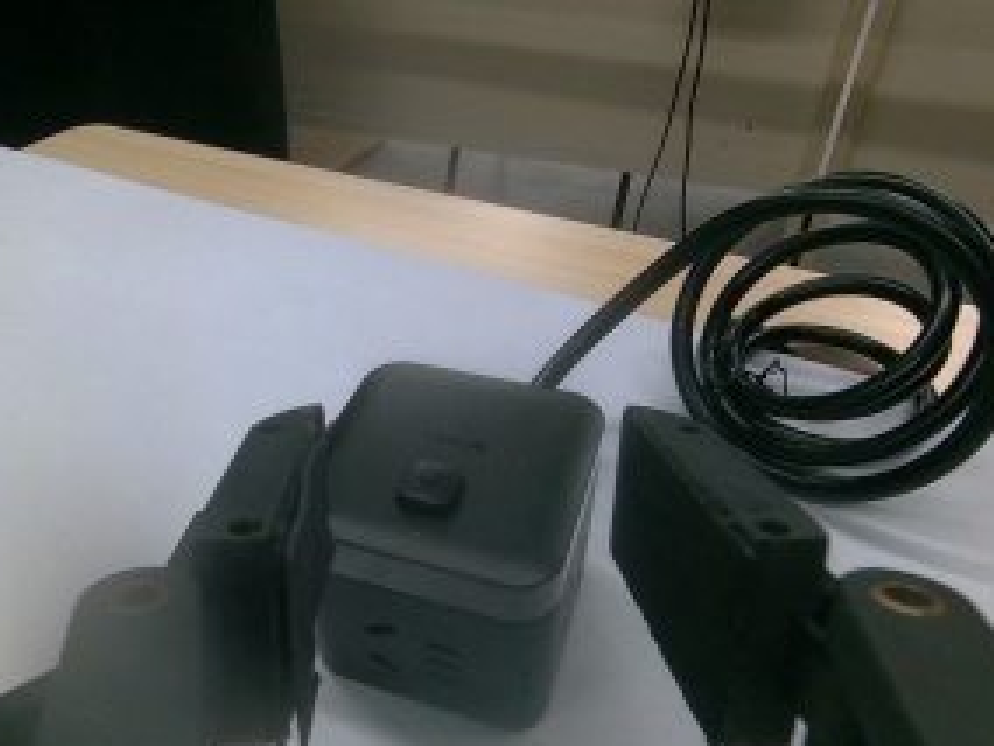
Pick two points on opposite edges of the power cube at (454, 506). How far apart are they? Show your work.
True size ~ 7.8 cm
Edge pixels: (420, 702), (477, 377)
Size in pixels = sqrt((477 - 420)**2 + (702 - 377)**2) = 330 px
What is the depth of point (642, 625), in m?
0.196
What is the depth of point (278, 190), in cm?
45.7
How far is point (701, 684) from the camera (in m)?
0.082
